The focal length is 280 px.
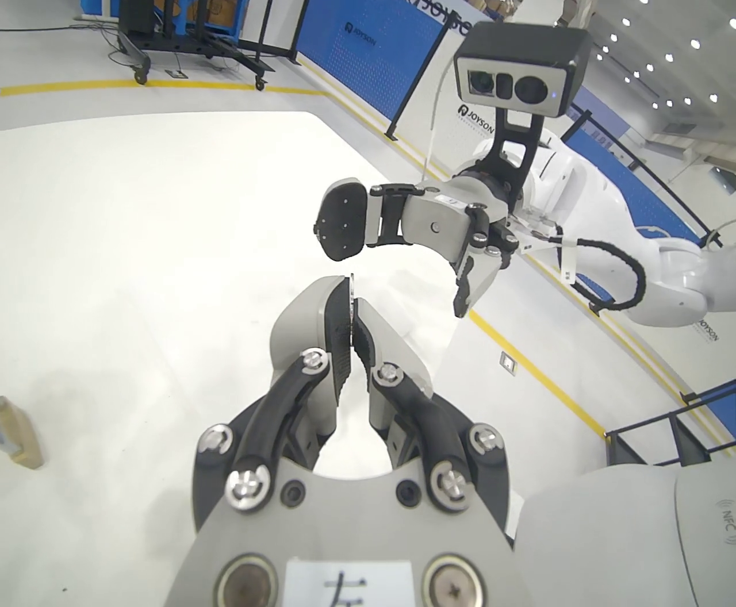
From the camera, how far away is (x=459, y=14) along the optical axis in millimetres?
2289

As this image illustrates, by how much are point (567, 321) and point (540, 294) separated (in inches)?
14.68

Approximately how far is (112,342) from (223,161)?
323 millimetres

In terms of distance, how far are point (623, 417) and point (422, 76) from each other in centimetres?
356.4

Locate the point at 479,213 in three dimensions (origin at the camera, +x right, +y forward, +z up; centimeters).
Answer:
(8.3, 18.5, 6.2)

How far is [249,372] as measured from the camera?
27.1 centimetres

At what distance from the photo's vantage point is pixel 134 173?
33.1cm

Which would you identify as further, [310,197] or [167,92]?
[167,92]

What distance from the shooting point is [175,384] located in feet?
0.77

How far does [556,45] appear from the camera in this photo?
0.406ft

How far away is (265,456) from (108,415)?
0.736ft

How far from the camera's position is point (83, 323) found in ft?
0.73

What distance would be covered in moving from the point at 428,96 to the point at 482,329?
8.114 feet

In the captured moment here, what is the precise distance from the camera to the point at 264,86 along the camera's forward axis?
2366 millimetres

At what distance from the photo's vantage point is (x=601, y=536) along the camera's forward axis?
0.23m

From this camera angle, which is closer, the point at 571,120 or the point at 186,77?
the point at 186,77

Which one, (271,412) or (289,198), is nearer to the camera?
(271,412)

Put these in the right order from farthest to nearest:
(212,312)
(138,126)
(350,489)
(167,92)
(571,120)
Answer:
(571,120) > (167,92) > (138,126) > (212,312) > (350,489)

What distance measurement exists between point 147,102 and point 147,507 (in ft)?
7.43

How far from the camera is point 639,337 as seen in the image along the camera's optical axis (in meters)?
2.98

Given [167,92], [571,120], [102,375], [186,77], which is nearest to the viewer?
[102,375]

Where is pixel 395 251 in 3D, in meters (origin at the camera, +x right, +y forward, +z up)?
(0.072, 0.530, 0.102)

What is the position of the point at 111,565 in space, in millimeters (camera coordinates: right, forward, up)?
(-161, 157, -171)
